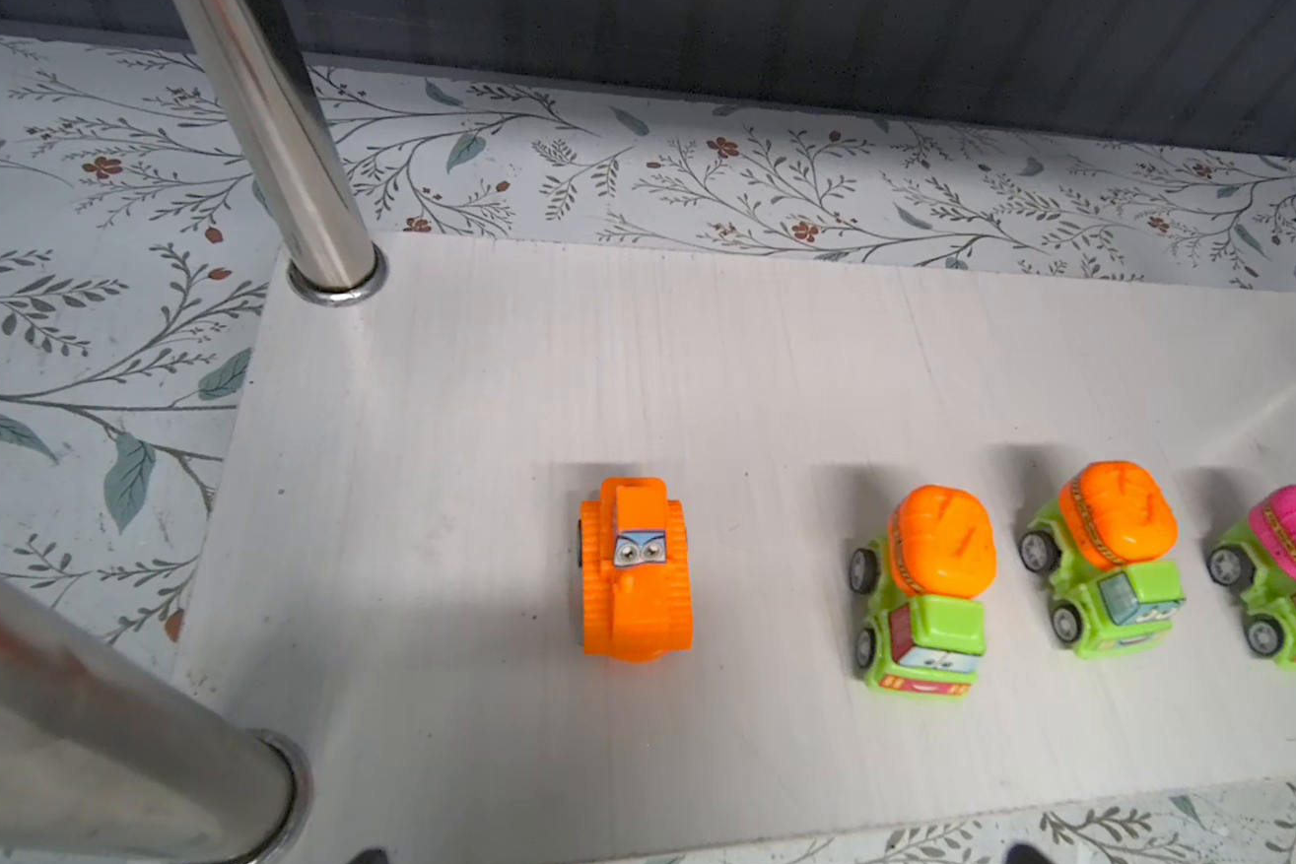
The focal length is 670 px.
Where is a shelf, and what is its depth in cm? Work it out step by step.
Position in the image: (771, 375)
Endpoints: (860, 265), (915, 822)
Apparent size = √((915 - 860)² + (822 - 265)²) = 560 px
Actual size ≈ 19.5 cm
Distance = focal length × actual size / apparent size = 670 × 19.5 / 560 = 23.3 cm
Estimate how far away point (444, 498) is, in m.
0.20
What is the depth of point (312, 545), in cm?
18.2
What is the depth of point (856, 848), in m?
0.23
